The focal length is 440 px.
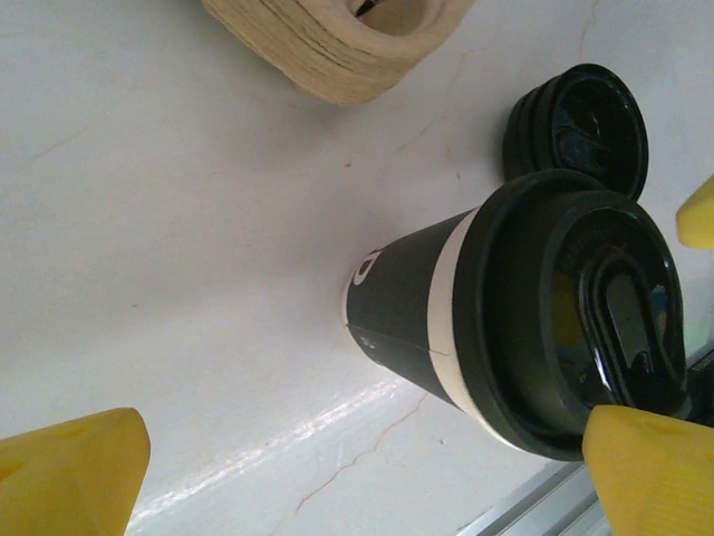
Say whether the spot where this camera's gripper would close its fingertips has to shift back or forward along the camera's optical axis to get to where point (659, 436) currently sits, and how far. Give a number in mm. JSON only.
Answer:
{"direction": "back", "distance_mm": 19}

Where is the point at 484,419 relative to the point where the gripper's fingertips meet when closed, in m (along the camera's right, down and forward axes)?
(0.033, 0.007, 0.026)

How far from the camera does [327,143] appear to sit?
227mm

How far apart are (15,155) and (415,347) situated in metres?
0.170

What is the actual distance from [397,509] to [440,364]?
0.473 feet

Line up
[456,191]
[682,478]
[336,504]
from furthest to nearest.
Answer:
[456,191]
[336,504]
[682,478]

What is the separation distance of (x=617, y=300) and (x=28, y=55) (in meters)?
0.231

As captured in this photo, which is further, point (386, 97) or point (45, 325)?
point (386, 97)

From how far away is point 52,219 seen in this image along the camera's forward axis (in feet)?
0.570

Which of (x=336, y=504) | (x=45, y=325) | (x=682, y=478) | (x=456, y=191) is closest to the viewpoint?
(x=682, y=478)

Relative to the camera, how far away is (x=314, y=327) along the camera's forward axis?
0.218 m

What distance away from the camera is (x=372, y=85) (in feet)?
0.557

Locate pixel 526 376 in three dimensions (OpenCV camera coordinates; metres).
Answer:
(0.042, 0.028, 0.110)

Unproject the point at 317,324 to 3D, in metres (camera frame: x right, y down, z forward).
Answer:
(-0.020, 0.028, 0.219)

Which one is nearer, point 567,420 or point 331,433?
point 567,420

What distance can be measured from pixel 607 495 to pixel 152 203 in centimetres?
18.8

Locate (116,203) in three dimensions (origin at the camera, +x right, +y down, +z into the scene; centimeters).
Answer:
(-10.2, -2.7, 18.4)

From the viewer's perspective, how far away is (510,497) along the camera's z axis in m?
0.266

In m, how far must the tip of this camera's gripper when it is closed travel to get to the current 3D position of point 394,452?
0.155

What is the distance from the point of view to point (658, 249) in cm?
13.4

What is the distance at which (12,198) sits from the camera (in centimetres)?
16.8

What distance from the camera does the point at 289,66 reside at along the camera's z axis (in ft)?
0.544

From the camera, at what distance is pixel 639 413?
8.5cm

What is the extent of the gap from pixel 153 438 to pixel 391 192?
165mm

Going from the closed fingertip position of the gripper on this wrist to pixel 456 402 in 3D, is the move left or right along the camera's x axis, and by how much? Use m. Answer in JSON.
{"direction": "right", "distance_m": 0.028}

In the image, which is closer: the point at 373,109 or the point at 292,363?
the point at 292,363

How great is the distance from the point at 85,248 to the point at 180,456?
96 mm
